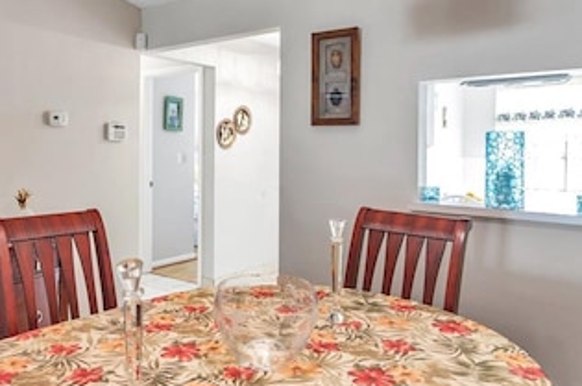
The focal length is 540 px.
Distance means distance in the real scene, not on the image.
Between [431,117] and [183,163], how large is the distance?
3.48m

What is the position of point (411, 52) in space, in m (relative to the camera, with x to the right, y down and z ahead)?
(0.59, -0.71, 2.78)

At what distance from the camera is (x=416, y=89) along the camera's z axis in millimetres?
2771

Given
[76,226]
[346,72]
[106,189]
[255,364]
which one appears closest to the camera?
[255,364]

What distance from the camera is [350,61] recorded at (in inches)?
116

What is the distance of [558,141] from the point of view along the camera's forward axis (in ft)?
8.70

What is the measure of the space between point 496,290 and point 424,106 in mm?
925

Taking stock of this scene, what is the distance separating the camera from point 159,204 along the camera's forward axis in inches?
215

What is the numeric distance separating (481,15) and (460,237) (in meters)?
1.22

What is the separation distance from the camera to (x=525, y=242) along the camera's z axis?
101 inches

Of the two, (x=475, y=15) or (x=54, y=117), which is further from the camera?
(x=54, y=117)

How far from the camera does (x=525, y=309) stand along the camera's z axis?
259 cm

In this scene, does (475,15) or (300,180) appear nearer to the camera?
(475,15)

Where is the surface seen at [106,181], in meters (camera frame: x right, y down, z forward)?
(-1.32, -0.08, 3.70)

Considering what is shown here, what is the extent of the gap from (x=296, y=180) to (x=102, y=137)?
1444 millimetres

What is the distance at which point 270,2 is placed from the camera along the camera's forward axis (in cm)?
321

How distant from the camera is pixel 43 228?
1668 millimetres

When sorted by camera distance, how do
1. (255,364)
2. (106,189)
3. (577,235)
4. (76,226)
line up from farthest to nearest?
(106,189)
(577,235)
(76,226)
(255,364)

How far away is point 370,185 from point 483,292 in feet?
2.39

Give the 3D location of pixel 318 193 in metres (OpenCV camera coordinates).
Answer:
(0.14, -0.01, 3.13)

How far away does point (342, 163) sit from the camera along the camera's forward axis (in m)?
3.03

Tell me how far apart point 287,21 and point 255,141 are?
2074 mm

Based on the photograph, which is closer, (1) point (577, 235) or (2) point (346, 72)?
(1) point (577, 235)
